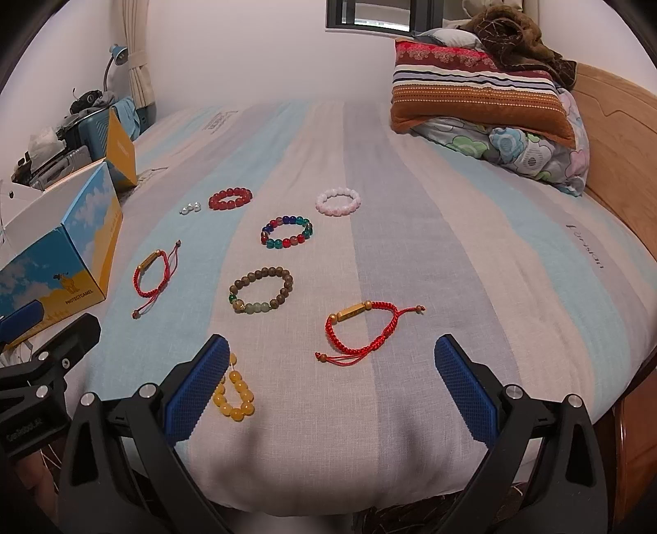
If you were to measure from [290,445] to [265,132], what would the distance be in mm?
849

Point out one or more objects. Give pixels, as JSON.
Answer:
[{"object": "red cord bracelet", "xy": [364, 330]}]

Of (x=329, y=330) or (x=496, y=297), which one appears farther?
(x=496, y=297)

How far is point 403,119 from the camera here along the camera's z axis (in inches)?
30.15

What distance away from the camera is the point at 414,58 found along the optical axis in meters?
0.665

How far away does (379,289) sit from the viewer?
25.4 cm

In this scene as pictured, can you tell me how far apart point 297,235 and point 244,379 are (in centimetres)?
17.8

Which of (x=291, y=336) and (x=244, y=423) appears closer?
(x=244, y=423)

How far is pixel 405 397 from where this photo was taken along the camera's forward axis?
17.6 centimetres

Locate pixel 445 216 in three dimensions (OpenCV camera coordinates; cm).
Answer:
(17.5, -8.2, 36.9)

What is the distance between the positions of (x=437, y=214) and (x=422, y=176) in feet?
0.552

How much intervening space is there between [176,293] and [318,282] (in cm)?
15.9

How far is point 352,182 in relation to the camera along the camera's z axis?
1.439 feet

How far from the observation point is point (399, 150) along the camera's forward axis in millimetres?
643

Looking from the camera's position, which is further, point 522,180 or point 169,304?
point 522,180

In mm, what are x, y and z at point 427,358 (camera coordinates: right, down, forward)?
(80, 78, 201)

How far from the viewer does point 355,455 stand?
144 mm

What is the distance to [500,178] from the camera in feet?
1.858
